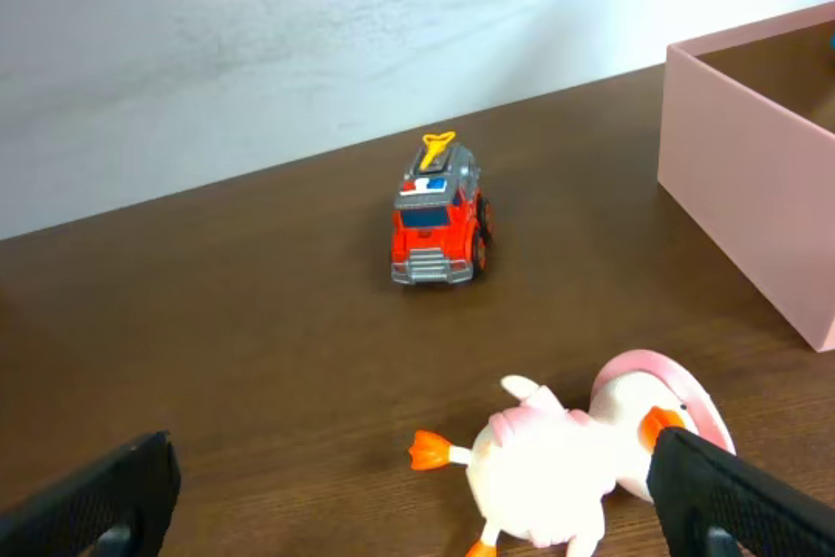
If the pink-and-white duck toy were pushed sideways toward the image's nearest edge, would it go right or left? right
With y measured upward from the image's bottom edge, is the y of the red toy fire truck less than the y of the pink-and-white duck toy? no
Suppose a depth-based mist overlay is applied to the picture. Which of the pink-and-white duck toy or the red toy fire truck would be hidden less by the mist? the pink-and-white duck toy
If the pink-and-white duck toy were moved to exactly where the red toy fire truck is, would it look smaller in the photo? yes
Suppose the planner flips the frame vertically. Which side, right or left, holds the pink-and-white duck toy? right
